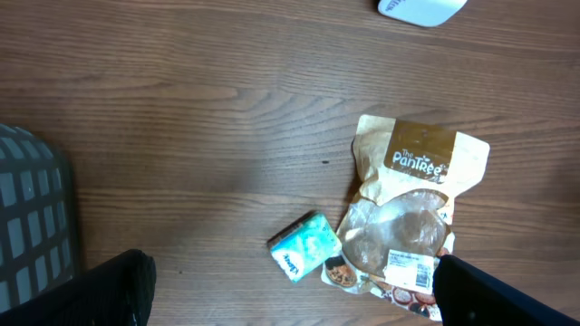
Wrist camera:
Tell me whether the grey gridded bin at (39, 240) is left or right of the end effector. Left
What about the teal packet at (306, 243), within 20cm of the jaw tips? No
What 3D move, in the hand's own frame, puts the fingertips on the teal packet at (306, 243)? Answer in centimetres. 2cm to the right, 16cm down, 20cm forward
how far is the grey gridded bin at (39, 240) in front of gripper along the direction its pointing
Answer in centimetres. ~11cm
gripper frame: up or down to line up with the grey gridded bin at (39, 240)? Down
